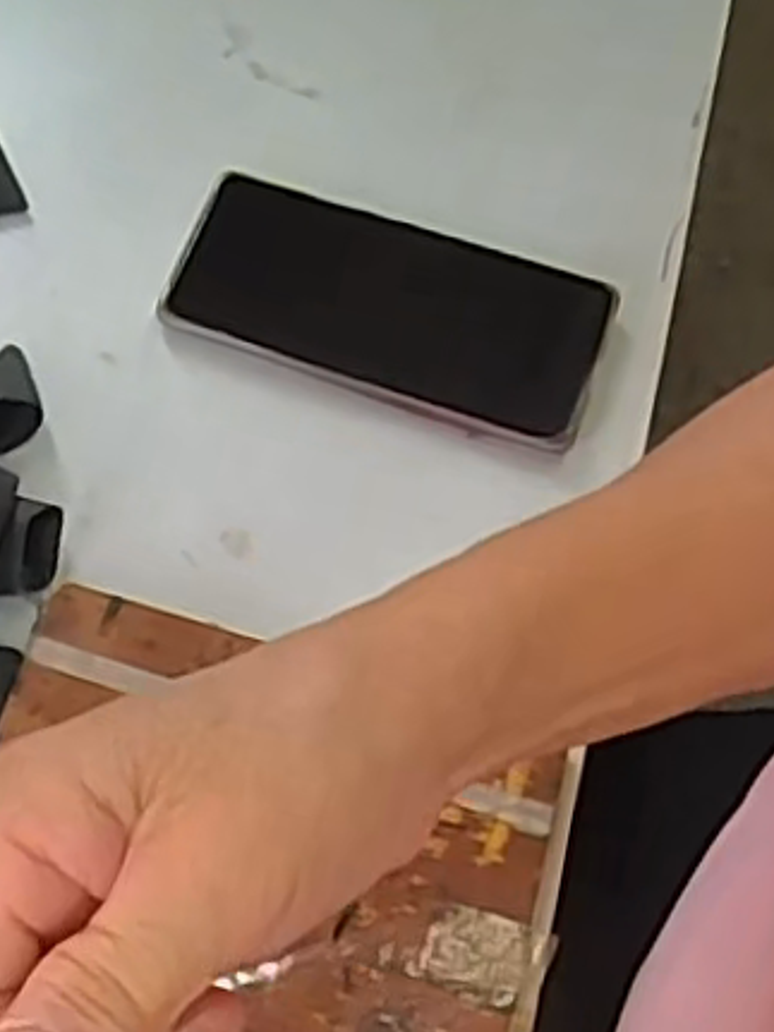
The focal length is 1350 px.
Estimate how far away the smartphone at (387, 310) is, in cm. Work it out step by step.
Edges: (180, 253), (591, 379)
Physical span across the view ≈ 16.3 cm
Apparent span = √((591 - 180)² + (379 - 253)²) = 430 px
Distance = focal length · physical span / apparent span = 1350 · 16.3 / 430 = 51.2 cm
